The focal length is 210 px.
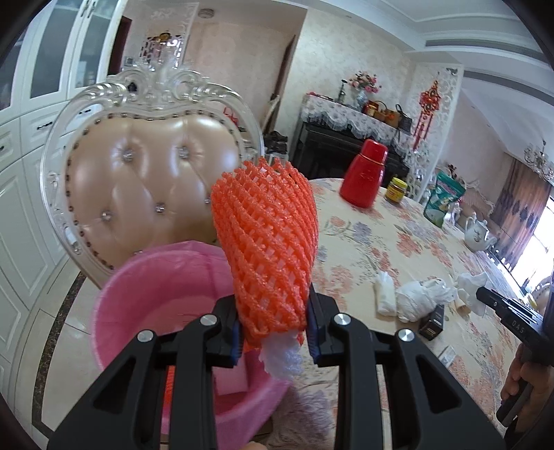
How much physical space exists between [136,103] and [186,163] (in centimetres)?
18.5

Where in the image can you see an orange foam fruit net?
[267,242]

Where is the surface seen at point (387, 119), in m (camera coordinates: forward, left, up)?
(2.260, -1.468, 1.413)

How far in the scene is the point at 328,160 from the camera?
2399 mm

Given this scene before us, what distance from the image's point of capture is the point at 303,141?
2.258 metres

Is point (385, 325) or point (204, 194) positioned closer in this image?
point (385, 325)

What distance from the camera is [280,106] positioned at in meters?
2.391

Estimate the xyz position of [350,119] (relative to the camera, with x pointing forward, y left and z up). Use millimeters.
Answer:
(2220, -901, 1295)

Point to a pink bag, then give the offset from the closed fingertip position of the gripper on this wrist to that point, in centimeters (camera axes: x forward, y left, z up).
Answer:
[163, 305], offset (19.1, 19.8, -10.1)

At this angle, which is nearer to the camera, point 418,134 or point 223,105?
point 223,105

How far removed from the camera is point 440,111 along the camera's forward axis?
1763 mm

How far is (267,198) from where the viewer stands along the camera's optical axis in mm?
124

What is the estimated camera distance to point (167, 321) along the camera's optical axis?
12.22 inches

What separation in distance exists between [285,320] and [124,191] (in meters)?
0.410

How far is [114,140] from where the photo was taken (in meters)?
0.298

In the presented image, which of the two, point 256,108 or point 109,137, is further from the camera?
point 256,108

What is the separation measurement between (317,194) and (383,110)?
8.428 ft

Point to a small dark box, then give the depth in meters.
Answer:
[433,322], 0.281 meters

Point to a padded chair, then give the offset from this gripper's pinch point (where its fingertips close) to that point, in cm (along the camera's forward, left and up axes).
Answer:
(145, 187), offset (23.8, 26.2, 11.6)

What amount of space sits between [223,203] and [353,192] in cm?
66.6

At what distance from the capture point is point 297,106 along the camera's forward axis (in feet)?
7.857
